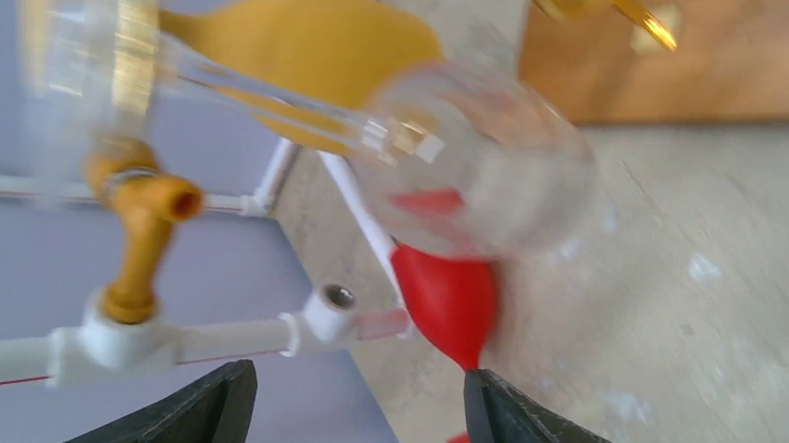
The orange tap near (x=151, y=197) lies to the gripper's left.
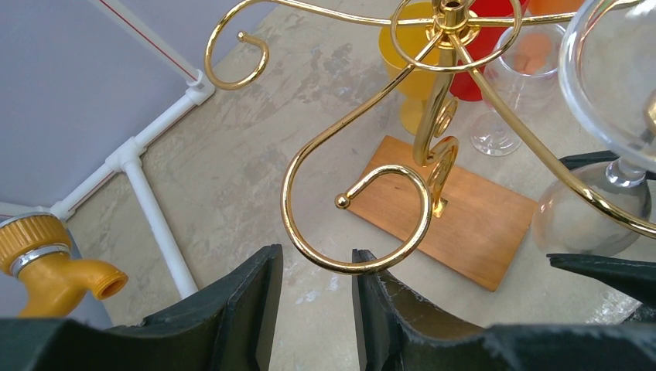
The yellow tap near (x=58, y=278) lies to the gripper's left.
